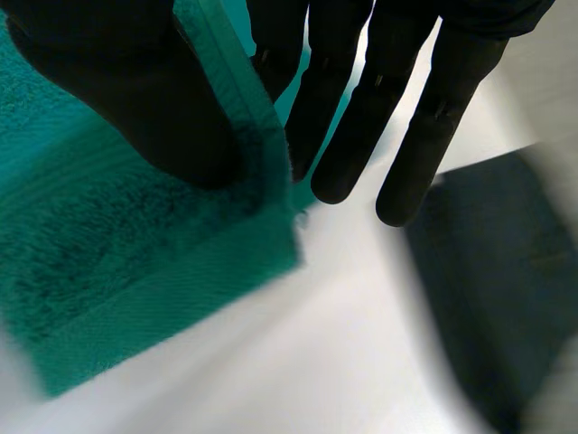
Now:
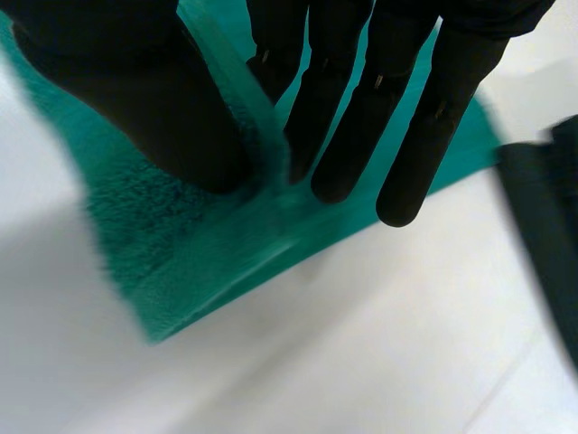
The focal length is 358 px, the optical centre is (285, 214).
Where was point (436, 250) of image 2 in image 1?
[335, 284]
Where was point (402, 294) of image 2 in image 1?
[301, 327]
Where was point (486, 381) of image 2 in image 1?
[377, 403]
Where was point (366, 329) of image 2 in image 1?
[265, 363]
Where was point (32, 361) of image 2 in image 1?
out of view
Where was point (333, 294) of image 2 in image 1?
[234, 331]
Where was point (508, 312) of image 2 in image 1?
[399, 338]
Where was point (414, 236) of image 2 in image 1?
[315, 272]
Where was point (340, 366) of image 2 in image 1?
[238, 400]
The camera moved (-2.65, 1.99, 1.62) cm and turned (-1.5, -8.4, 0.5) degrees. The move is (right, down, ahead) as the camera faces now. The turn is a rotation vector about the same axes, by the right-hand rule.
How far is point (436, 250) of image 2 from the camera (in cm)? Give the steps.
Match in image 1: (335, 284)
Lens distortion: small
Corrected for the turn = (335, 284) rotated by (1.5, 8.4, -0.5) degrees = (390, 276)
Shift in x = 390 - 436 = -46 px
Pixels from centre = 390 - 285 = 105 px
Depth = (focal length × move right - pixels from centre × move ahead) / shift = (358 × (-2.65) - 105 × 1.62) / (-46) = (-948.7 - 170.1) / (-46) = -1118.8 / (-46) = 24.3 cm
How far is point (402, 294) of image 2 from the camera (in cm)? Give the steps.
Match in image 1: (301, 327)
Lens distortion: small
Corrected for the turn = (301, 327) rotated by (1.5, 8.4, -0.5) degrees = (355, 318)
Shift in x = 355 - 402 = -47 px
Pixels from centre = 355 - 285 = 70 px
Depth = (focal length × move right - pixels from centre × move ahead) / shift = (358 × (-2.65) - 70 × 1.62) / (-47) = (-948.7 - 113.4) / (-47) = -1062.1 / (-47) = 22.6 cm
